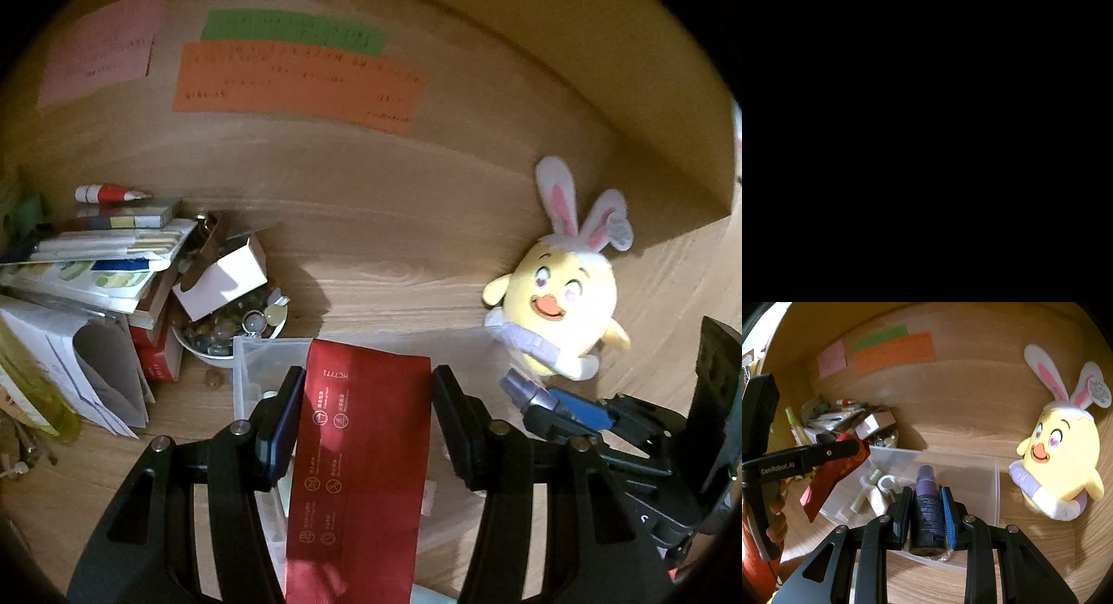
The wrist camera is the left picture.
From where this photo was taken, how far away is the flat red packet at (x=362, y=465)? I need it in millimeters. A rough figure will do.
Answer: 95 mm
the depth at the spot at pixel (x=521, y=80)? I need it in millimeters. A rough figure will do.
Answer: 198 mm
What is the direct line distance between the spot at pixel (x=547, y=118) and the flat red packet at (x=362, y=465)? I need it in millimeters. A rough figure will do.
Answer: 368 mm
